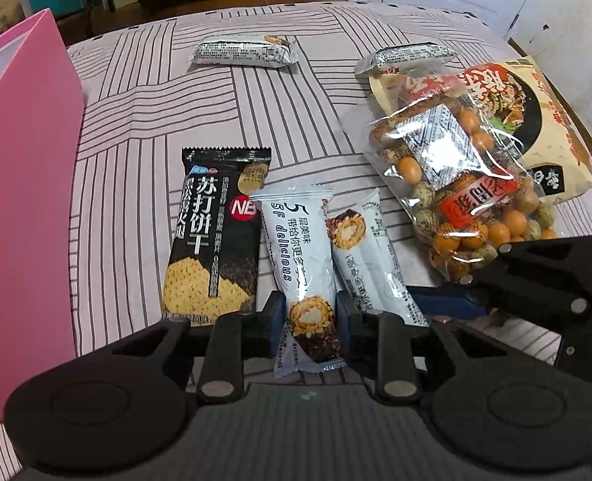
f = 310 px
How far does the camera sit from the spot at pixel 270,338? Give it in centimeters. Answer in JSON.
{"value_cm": 10.7}
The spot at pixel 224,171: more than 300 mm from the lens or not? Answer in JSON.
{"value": false}
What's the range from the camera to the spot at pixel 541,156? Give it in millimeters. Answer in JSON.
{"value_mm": 164}
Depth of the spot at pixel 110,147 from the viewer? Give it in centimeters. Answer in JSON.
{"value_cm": 21.1}
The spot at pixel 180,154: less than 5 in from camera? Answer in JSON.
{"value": false}
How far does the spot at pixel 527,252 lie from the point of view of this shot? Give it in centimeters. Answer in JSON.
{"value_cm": 12.0}
